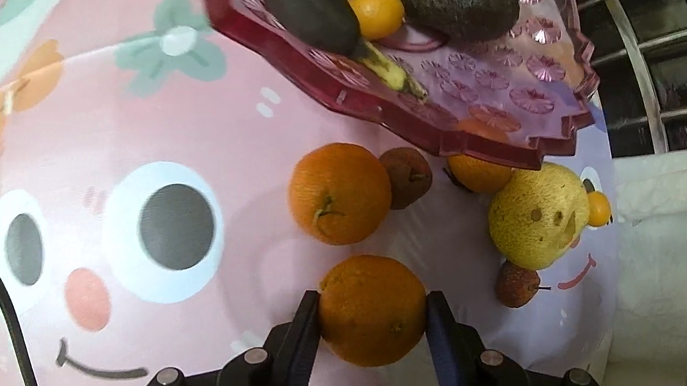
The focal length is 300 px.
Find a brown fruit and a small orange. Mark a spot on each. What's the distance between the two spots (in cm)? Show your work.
Brown fruit: at (407, 177), depth ≈ 14.2 cm
Small orange: at (377, 15), depth ≈ 13.5 cm
Difference across the image ≈ 9.0 cm
Depth difference = 14.2 − 13.5 = 0.7 cm
Distance = √(difference across the image² + depth difference²) = √(9.0² + 0.7²) = 9.0 cm
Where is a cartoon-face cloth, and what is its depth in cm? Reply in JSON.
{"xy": [173, 309], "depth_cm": 12.2}
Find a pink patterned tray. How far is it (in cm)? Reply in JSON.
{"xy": [543, 97], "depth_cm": 15.3}
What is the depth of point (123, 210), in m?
0.113
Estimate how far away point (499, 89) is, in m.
0.161
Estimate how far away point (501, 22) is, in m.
0.148
